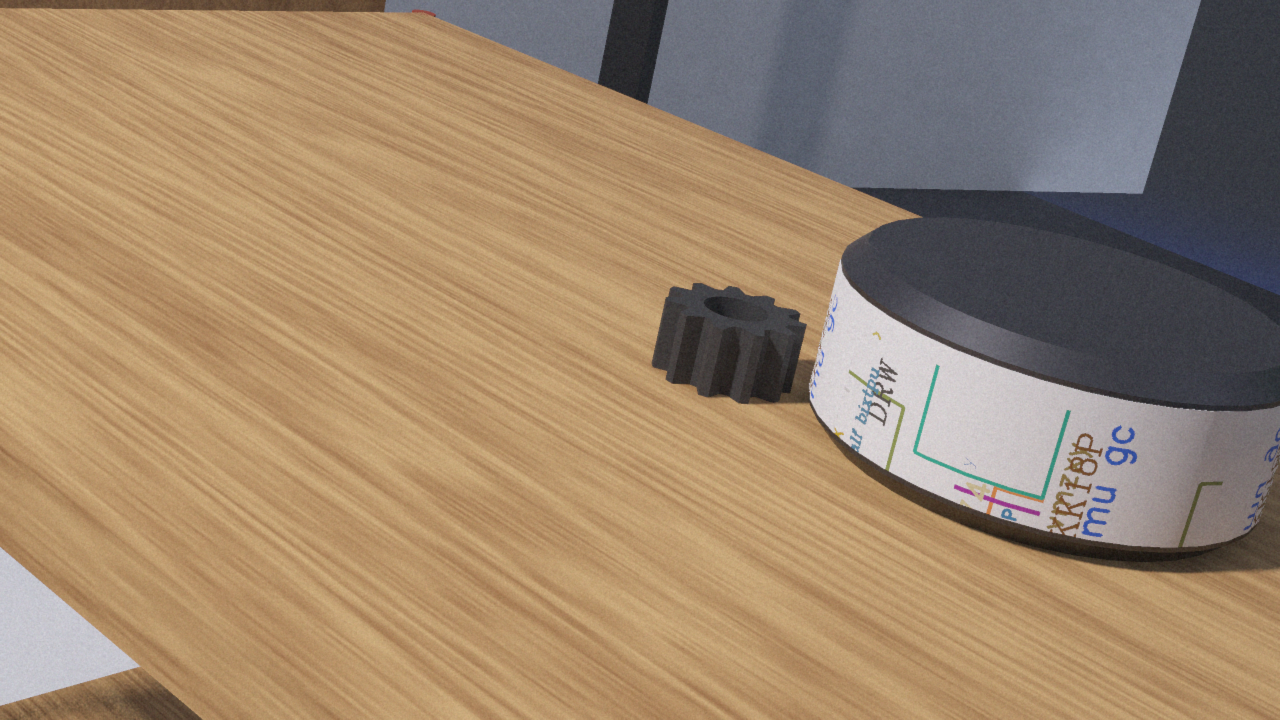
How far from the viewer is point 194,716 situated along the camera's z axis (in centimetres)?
63.5

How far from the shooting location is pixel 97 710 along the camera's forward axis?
627mm

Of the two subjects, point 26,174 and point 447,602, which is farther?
point 26,174

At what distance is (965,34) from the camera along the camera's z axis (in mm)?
5267

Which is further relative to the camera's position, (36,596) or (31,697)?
(36,596)

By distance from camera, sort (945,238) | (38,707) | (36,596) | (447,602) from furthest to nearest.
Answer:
1. (36,596)
2. (38,707)
3. (945,238)
4. (447,602)

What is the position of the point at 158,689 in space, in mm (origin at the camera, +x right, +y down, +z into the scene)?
(-165, 113, 646)

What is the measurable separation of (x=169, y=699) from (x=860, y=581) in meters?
0.41

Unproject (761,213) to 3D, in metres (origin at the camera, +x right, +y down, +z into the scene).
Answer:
(0.031, -0.037, 0.483)

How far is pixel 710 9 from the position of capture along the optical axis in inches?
187.32

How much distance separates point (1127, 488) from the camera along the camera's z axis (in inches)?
12.17

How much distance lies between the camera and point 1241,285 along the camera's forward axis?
5106mm

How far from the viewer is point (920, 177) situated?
5.39 m

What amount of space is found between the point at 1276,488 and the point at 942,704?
5.41 inches

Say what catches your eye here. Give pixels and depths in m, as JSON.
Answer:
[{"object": "can", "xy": [1050, 389], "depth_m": 0.304}]

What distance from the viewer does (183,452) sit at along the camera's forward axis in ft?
0.94

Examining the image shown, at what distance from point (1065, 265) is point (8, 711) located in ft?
1.34

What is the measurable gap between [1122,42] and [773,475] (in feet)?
18.28
